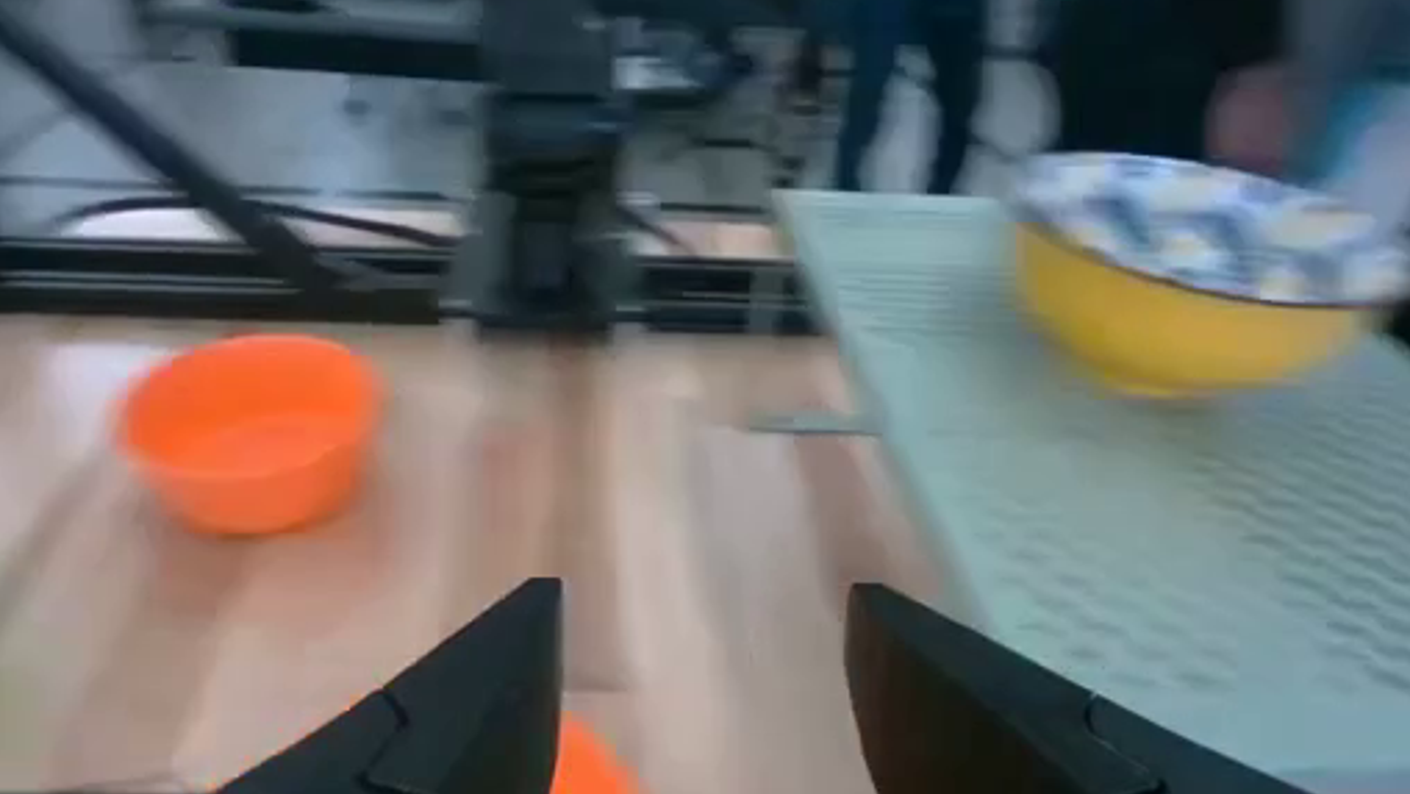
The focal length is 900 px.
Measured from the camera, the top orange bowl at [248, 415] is 18.5 inches away.
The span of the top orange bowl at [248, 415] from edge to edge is 4.4 inches.
